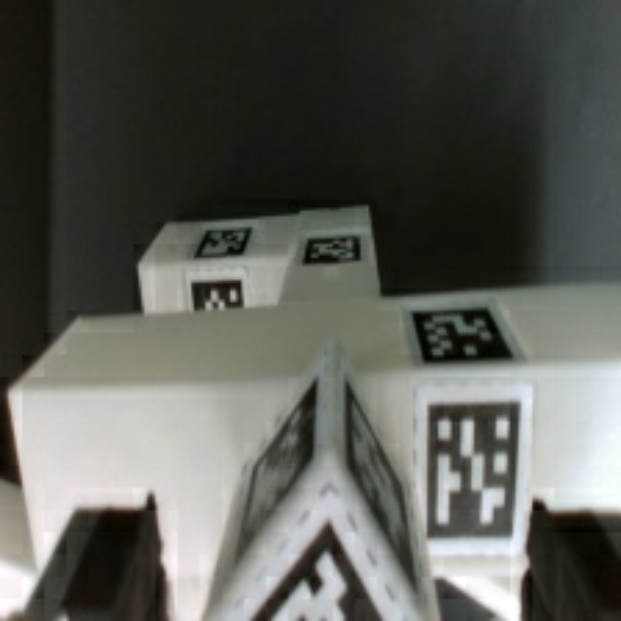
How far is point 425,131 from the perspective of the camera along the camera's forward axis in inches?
7.24

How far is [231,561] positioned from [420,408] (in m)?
0.047

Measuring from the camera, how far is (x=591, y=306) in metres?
0.109

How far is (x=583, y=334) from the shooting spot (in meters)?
0.101

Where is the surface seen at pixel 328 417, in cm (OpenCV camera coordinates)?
(0.2, 1.1, 7.7)

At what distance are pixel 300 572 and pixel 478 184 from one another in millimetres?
146

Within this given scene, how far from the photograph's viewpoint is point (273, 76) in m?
0.184

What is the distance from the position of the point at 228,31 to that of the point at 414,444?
13.0 cm

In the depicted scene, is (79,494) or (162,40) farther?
(162,40)

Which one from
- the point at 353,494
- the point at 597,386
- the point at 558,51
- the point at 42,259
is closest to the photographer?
the point at 353,494

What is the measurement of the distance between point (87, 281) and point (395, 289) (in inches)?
5.65

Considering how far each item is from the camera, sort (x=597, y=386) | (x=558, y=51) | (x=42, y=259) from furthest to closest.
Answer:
(x=42, y=259) → (x=558, y=51) → (x=597, y=386)

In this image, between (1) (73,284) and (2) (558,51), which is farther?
(1) (73,284)

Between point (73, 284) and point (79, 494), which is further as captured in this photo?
point (73, 284)

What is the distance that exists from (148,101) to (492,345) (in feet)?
0.503

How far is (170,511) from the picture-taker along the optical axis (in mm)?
106

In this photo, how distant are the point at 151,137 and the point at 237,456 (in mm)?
122

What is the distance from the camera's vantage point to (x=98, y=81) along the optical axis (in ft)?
0.621

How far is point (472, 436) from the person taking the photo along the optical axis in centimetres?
9.8

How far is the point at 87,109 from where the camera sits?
19.2 centimetres

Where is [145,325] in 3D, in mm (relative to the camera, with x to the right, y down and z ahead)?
(-45, 3, 117)

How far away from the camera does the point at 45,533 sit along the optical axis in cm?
10.9

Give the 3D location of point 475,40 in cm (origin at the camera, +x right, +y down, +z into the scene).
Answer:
(6.4, -6.0, 17.6)
